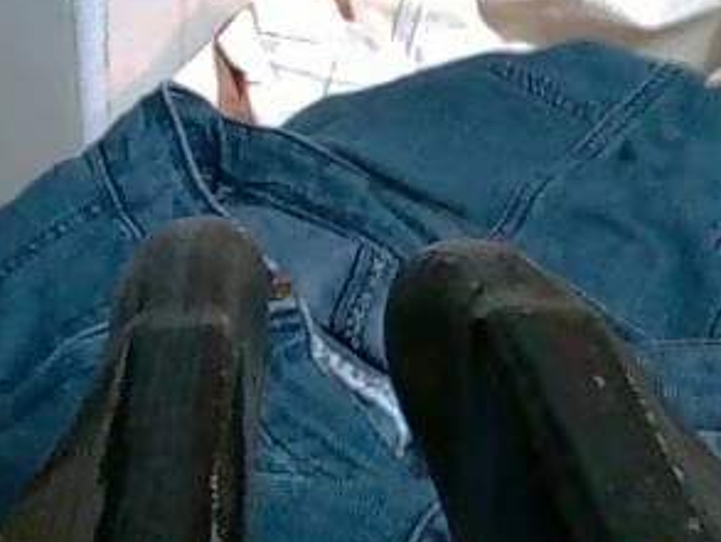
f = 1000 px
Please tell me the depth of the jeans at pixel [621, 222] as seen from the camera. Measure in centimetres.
33.0 cm.

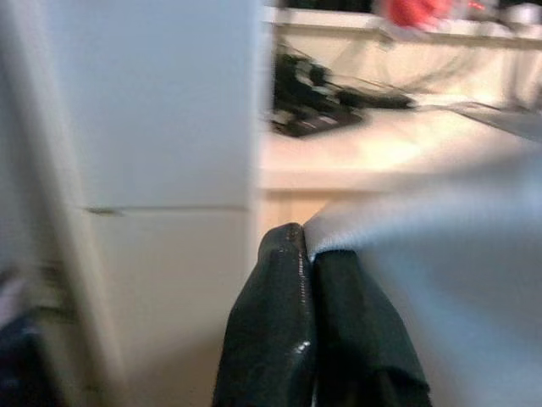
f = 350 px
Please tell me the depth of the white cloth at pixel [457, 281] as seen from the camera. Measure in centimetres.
8.1 cm.

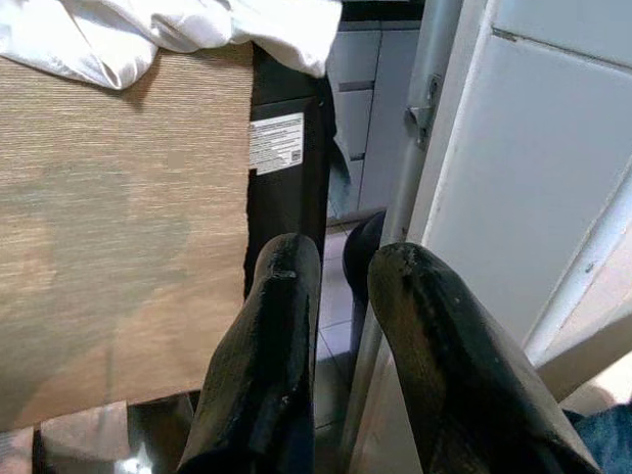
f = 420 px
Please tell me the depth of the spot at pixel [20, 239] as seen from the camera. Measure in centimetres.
28.8 cm.

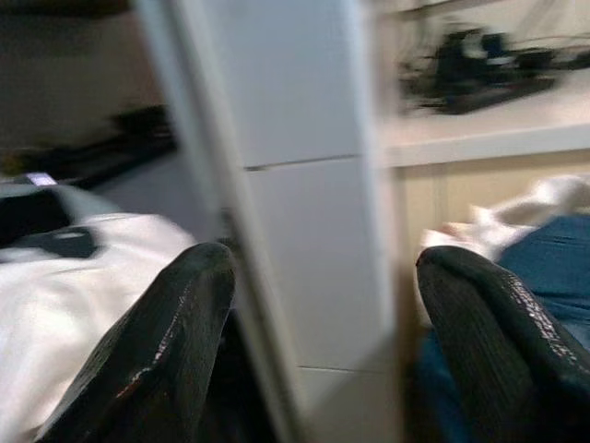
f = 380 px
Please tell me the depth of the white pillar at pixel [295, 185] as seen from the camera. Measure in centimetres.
38.7 cm.

